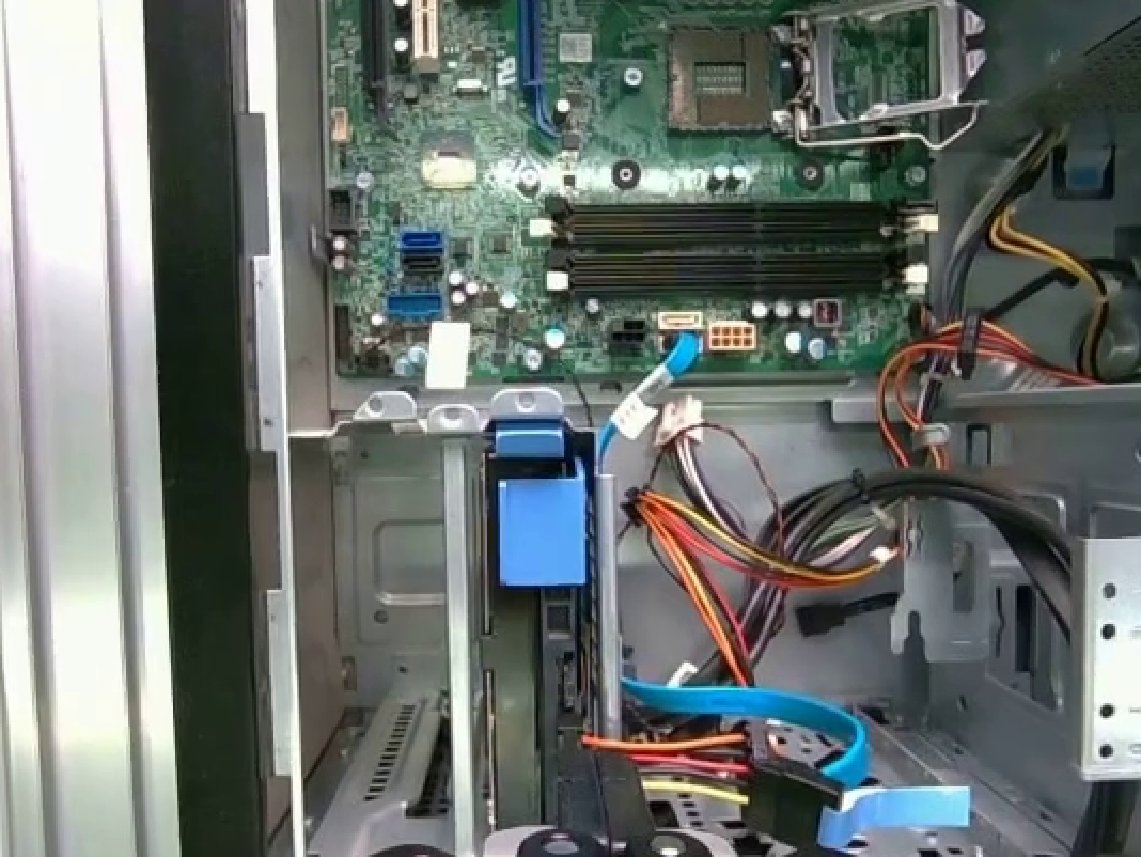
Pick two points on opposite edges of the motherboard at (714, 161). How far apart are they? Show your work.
Real size: about 24.4 cm
Endpoints: (332, 161), (928, 161)
Size in the image = 928 - 332 = 596 px
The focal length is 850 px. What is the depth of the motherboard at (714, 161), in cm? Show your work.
Depth = focal length * real size / size in the image = 850 * 24.4 / 596 = 34.8 cm
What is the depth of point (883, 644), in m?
0.370
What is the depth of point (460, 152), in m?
0.340
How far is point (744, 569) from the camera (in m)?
0.289
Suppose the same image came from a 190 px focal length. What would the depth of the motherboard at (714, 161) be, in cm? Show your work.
Depth = focal length * real size / size in the image = 190 * 24.4 / 596 = 7.8 cm
